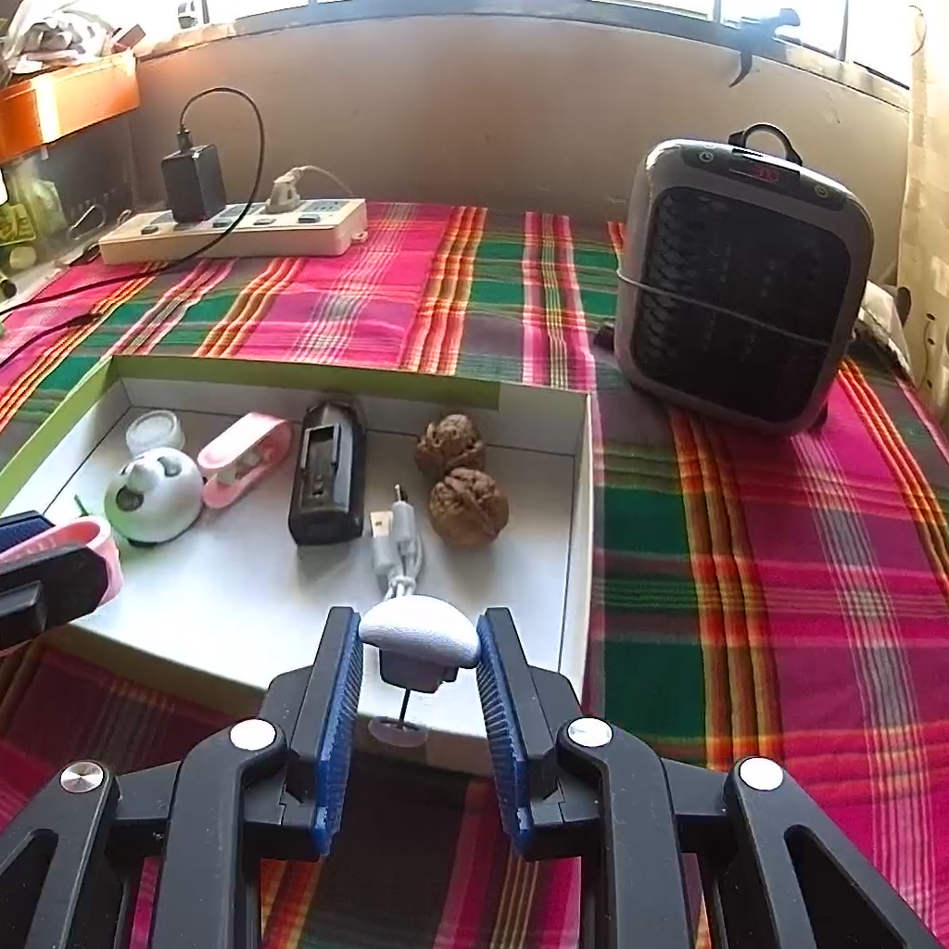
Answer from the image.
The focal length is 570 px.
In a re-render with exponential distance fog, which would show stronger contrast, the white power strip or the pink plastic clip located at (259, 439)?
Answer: the pink plastic clip
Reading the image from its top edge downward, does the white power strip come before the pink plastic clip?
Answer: yes
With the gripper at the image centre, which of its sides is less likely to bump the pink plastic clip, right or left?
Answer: right
